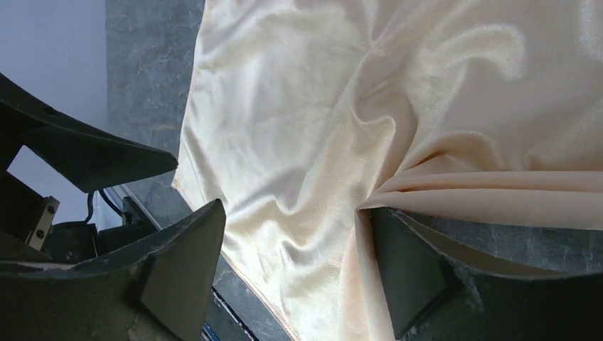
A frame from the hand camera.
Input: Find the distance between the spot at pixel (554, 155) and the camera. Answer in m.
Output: about 0.135 metres
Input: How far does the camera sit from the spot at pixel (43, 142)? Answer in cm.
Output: about 19.3 centimetres
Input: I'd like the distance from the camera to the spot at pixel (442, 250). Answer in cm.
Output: about 8.5 centimetres
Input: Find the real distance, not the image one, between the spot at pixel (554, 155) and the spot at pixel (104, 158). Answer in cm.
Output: about 25.8 centimetres
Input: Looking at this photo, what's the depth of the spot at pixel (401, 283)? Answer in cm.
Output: about 10.5 centimetres
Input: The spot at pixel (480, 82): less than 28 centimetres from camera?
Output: yes
